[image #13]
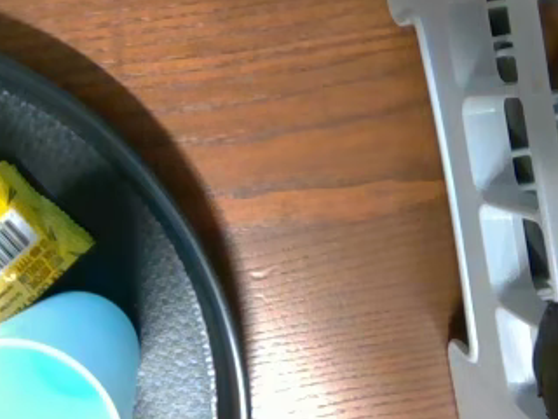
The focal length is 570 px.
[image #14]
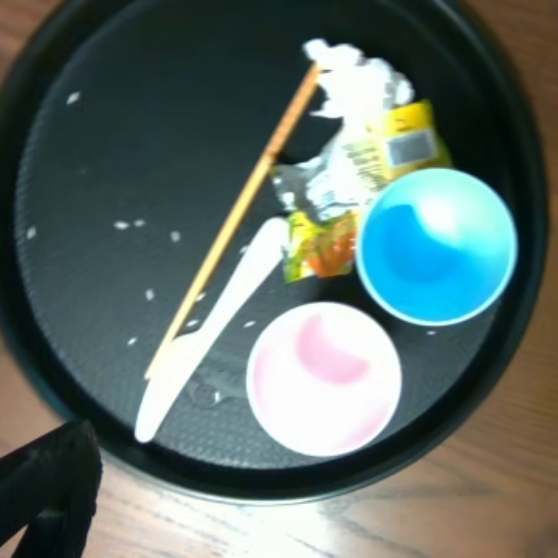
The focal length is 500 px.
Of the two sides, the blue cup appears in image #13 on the left.
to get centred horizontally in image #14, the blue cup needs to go left.
